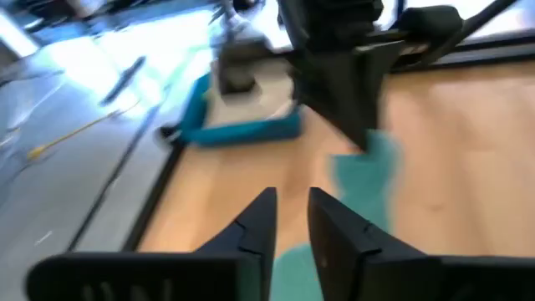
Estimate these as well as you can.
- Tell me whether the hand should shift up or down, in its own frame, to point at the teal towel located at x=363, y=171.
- down
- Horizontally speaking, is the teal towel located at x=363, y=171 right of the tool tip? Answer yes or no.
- yes
